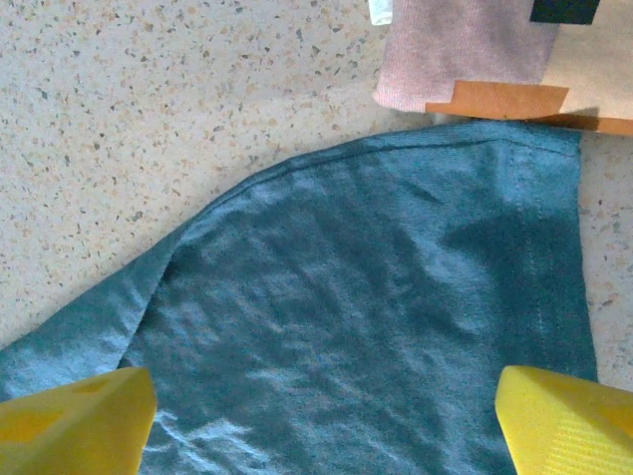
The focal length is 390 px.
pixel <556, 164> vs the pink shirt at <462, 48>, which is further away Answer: pixel <556, 164>
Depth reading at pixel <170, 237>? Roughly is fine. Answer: 186 mm
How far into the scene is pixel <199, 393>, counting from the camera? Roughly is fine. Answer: 202 mm
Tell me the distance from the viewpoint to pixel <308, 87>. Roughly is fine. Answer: 154 mm
